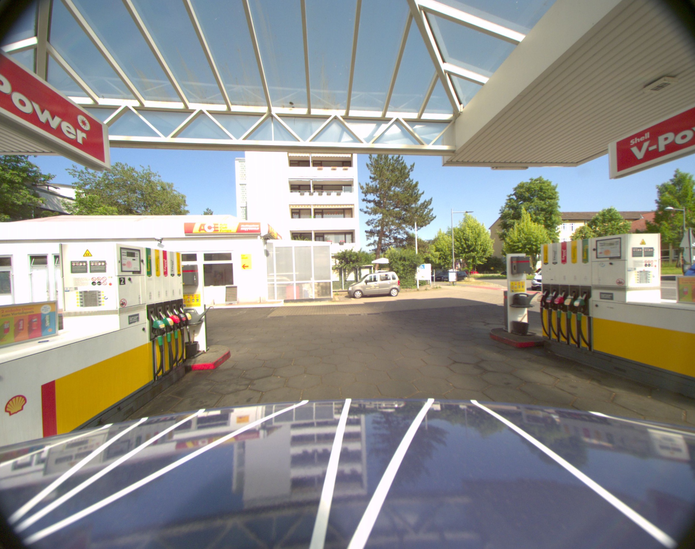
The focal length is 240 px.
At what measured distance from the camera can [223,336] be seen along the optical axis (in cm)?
709

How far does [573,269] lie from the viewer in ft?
12.6

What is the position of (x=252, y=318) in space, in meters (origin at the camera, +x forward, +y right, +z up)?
(9.97, -3.91, -1.66)

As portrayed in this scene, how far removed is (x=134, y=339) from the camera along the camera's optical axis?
2868 mm

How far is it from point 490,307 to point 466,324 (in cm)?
343

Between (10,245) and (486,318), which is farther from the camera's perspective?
(10,245)

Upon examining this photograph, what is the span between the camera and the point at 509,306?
5.23m

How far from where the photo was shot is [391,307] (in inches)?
459

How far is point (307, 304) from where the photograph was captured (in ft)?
45.1

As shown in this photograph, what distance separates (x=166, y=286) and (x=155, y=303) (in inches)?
14.3

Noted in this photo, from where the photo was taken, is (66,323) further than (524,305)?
No

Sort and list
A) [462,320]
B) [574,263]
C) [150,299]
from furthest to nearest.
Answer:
[462,320], [574,263], [150,299]

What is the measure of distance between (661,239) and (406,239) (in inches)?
1499

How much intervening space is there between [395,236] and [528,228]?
16.2 m

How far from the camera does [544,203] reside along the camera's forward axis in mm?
49592

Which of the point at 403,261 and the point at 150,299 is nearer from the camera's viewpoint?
the point at 150,299

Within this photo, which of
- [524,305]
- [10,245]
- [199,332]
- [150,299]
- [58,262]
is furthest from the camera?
[10,245]

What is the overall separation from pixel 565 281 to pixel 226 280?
18.1 meters

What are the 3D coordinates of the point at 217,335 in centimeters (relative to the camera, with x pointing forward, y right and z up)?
(718, -385, -172)

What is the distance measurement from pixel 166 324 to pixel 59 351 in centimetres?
105

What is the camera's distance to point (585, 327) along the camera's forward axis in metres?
3.70

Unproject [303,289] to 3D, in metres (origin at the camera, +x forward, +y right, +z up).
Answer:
(13.81, -2.55, -0.69)

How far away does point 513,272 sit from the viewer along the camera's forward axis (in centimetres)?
513
